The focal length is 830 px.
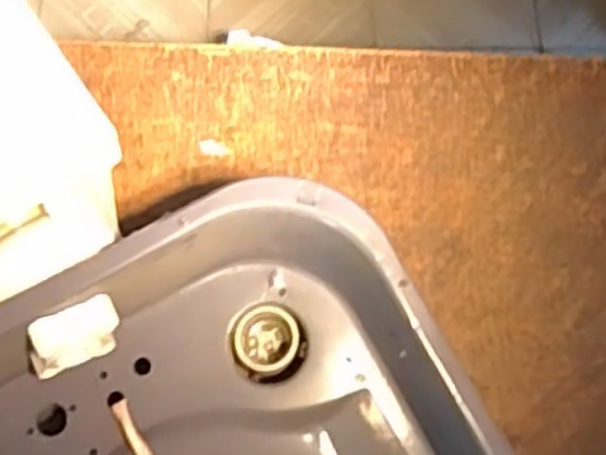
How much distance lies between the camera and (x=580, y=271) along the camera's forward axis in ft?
1.795

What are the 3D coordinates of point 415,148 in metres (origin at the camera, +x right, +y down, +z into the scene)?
(0.076, -0.054, 0.561)

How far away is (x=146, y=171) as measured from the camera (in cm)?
55.1

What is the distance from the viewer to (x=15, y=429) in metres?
0.455

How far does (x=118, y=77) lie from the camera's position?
0.564 m

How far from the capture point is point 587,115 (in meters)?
0.566

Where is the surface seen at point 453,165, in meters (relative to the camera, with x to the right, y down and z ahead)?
(0.101, -0.043, 0.559)

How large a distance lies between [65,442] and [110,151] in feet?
0.570

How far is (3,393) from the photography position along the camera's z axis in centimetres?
45.4

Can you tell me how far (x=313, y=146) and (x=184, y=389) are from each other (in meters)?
0.185

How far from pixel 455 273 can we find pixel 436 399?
0.323ft

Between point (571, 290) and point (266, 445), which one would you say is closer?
point (266, 445)

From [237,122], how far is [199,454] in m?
0.218

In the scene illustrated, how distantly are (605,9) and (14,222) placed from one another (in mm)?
1265

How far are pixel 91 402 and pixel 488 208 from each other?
0.275 metres

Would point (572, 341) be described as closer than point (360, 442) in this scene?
No

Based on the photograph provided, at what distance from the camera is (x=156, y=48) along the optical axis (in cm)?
56.8

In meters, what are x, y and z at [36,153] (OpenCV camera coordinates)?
(-0.148, -0.041, 0.455)

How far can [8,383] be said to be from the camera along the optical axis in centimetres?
45.4

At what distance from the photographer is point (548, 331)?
539 millimetres
